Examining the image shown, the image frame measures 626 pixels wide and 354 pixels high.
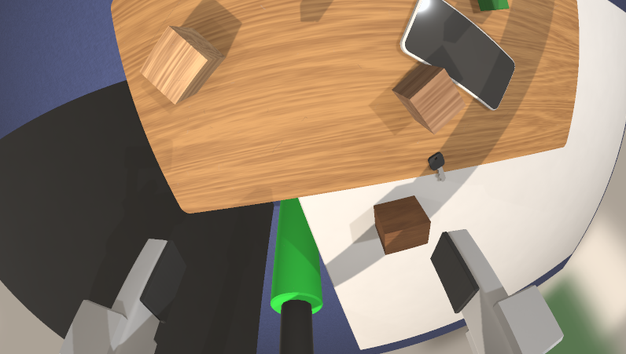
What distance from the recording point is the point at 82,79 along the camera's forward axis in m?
0.871

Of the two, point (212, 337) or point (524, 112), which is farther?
point (212, 337)

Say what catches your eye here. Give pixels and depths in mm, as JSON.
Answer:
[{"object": "block", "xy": [181, 63], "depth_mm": 142}, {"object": "phone", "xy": [458, 49], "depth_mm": 174}, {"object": "key", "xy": [437, 164], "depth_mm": 245}]

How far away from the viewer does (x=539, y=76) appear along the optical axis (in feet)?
0.610

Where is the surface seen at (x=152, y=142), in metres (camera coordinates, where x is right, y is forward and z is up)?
(-0.178, 0.219, 0.039)

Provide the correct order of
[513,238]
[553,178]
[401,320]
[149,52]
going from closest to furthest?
[149,52] < [553,178] < [513,238] < [401,320]

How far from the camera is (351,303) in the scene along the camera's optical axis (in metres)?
0.401

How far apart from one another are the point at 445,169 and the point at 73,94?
1.935 metres

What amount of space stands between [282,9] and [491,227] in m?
0.435

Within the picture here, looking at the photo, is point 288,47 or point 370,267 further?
point 370,267

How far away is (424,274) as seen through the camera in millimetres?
368

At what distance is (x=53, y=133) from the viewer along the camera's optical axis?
0.207 metres

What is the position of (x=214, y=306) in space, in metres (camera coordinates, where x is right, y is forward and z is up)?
(-0.274, 0.547, -0.362)

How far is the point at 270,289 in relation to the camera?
6.165 ft

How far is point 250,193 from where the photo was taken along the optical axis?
258 mm

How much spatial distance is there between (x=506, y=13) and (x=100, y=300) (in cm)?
68.7

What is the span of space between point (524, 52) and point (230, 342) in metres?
0.891

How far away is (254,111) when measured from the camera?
21.1 centimetres
